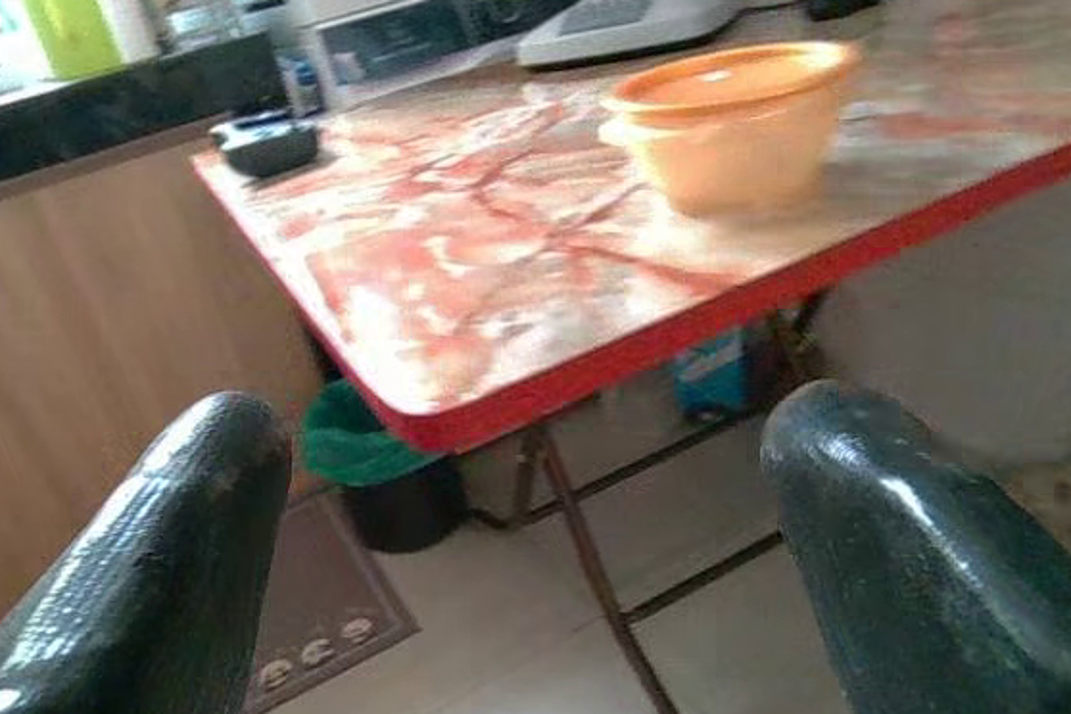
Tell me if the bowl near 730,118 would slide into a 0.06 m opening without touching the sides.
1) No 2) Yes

1) No

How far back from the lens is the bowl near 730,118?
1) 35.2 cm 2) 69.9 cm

1) 35.2 cm

